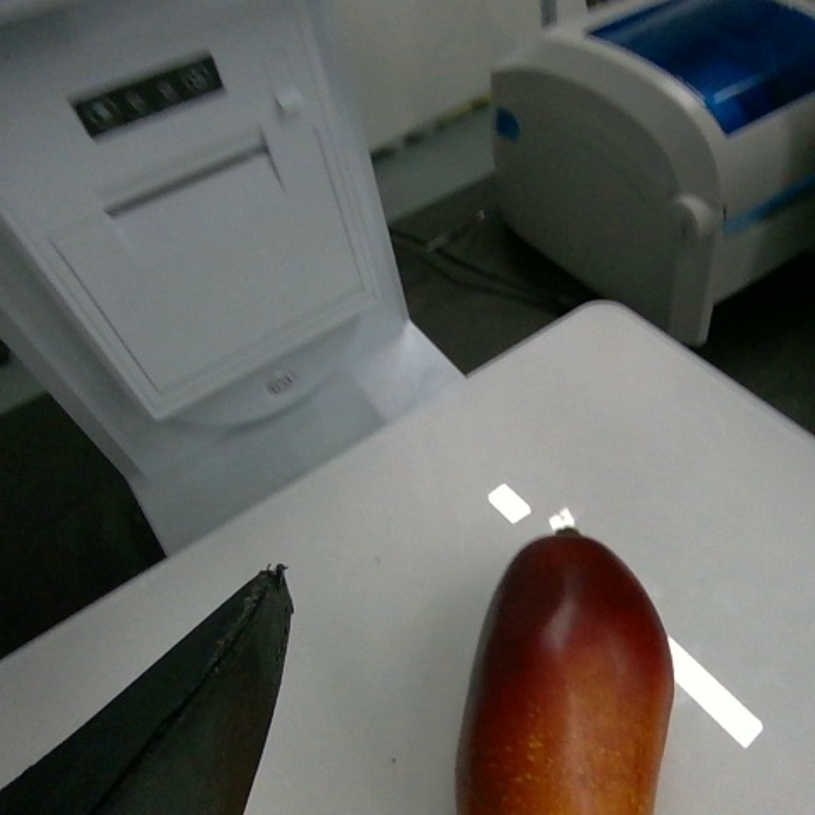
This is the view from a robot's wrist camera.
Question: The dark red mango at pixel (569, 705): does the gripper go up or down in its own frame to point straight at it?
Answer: Down

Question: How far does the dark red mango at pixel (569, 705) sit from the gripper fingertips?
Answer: 10.7cm

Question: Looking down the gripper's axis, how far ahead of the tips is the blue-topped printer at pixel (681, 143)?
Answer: 30.7cm

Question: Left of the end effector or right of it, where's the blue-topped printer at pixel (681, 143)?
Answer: Right

